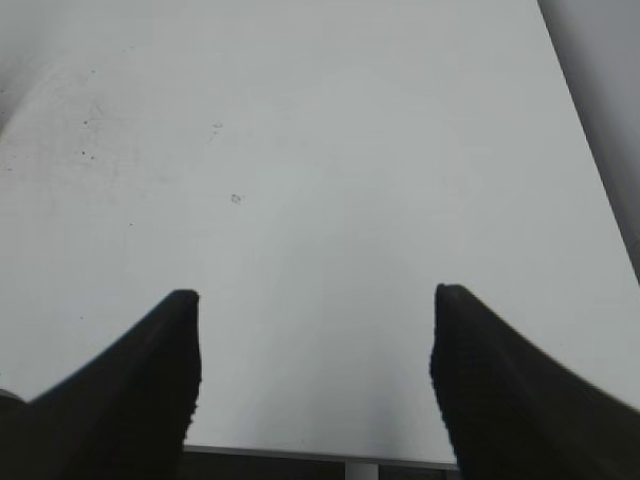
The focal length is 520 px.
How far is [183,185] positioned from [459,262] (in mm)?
222

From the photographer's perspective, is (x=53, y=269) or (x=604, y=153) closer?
(x=53, y=269)

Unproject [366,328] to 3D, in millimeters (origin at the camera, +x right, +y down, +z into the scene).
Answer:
(32, 60, 356)

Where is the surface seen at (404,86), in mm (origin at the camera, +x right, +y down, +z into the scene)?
(83, -151, 502)

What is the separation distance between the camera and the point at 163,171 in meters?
0.42

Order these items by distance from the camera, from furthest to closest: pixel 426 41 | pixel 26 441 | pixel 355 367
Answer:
pixel 426 41
pixel 355 367
pixel 26 441

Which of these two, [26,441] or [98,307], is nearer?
[26,441]

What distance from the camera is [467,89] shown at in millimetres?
508

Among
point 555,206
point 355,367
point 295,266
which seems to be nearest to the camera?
point 355,367

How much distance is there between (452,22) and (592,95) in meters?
0.17

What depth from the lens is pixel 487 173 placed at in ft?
1.46

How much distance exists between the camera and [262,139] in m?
0.45

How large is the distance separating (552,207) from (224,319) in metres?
0.28

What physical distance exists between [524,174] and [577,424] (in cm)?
41.4

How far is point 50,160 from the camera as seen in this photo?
41.3 centimetres

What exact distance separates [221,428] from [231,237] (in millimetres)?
135

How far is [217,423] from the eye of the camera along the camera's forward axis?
0.31m

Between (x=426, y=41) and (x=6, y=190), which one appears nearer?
(x=6, y=190)

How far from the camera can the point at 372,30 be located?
54.9 centimetres

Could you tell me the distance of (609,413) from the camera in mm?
72

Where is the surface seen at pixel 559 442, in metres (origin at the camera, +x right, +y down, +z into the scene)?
(0.030, 0.025, 0.066)

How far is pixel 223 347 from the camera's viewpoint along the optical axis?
0.34 meters

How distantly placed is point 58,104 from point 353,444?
367 mm
